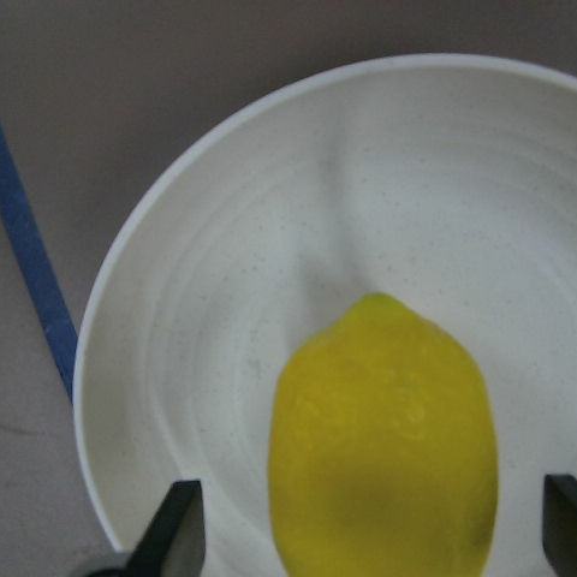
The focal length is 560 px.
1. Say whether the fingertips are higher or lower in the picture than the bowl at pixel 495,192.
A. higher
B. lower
B
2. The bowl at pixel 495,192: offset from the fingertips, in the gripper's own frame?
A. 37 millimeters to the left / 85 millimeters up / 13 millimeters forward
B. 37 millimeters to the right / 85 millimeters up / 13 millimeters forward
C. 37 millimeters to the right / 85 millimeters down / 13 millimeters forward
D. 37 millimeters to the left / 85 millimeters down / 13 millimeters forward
B
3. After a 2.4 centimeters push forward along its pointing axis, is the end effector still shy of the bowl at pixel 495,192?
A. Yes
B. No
B
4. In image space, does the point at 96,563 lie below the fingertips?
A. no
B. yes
B
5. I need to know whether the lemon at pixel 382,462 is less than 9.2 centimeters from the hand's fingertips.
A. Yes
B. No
A
